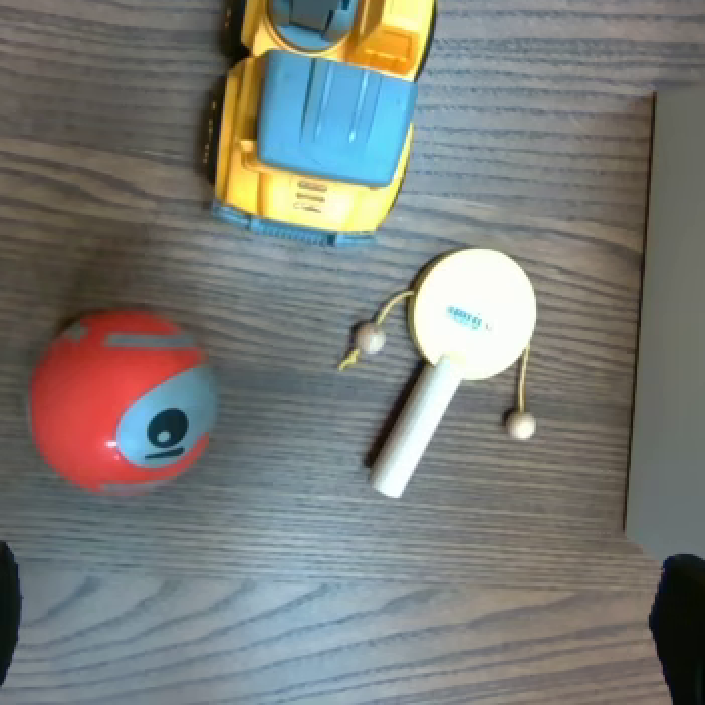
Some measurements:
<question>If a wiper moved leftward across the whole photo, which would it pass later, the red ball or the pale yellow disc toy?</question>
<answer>the red ball</answer>
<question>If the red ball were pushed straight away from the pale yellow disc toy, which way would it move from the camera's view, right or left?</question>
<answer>left</answer>
